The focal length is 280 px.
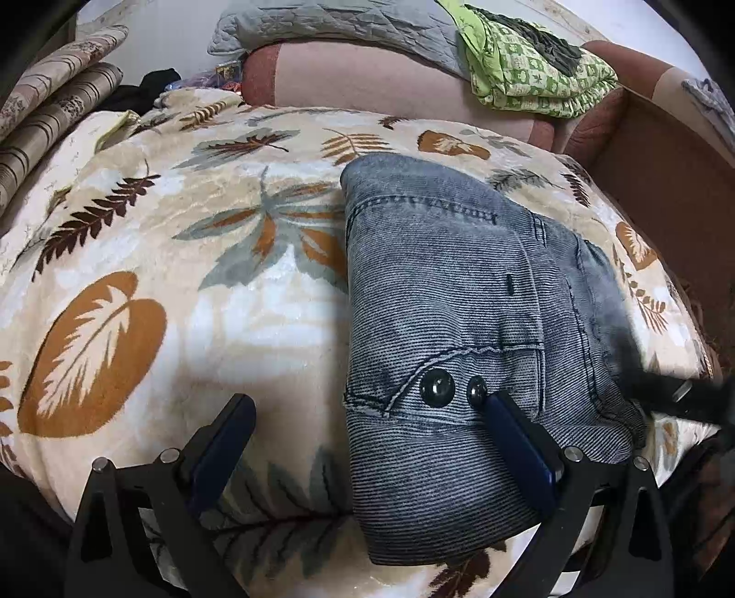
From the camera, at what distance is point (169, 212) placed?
0.192 m

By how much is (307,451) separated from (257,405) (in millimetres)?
31

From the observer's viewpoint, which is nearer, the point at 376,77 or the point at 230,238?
the point at 230,238

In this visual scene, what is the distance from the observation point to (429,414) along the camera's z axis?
0.313 ft

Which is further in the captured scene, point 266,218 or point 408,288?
point 266,218

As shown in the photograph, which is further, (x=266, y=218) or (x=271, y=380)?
(x=266, y=218)

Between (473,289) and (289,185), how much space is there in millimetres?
191

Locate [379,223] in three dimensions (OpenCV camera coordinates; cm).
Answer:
(0.7, -4.6, 13.4)

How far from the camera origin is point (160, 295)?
0.142m

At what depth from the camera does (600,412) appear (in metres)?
0.105

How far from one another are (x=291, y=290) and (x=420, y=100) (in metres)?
0.582

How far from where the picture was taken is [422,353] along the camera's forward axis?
10.2cm

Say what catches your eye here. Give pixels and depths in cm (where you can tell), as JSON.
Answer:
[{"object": "brown board", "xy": [657, 166]}, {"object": "grey quilt", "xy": [345, 23]}, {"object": "leaf-patterned blanket", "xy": [137, 275], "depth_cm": 14.7}, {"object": "green patterned cloth", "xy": [528, 60]}]

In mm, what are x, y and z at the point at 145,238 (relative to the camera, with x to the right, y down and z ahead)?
(-177, -62, 170)

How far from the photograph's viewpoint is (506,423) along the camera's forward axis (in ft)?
0.277

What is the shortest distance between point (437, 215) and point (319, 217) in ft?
0.332

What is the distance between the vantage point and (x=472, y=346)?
0.108m

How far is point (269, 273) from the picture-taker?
16.5cm
